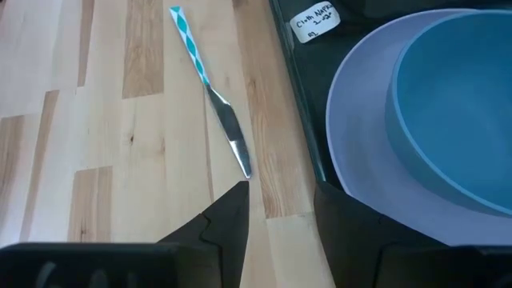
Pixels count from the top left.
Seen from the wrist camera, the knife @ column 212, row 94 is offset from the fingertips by 5.8 cm left.
